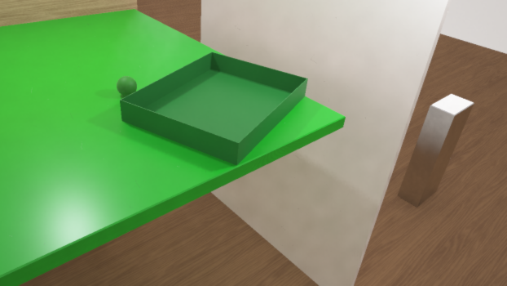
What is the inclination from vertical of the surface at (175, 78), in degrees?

~0°

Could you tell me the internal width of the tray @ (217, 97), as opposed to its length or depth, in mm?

~256 mm

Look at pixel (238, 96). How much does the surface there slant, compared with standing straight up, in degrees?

~90°

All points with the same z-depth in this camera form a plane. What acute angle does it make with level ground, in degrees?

~57°

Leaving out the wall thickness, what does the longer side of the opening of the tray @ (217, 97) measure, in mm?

~322 mm

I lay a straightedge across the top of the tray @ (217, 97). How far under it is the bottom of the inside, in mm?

~45 mm

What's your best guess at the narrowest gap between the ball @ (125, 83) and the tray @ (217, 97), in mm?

~45 mm

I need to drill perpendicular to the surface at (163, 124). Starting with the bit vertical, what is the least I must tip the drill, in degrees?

~90°

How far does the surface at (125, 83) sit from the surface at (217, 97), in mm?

~199 mm

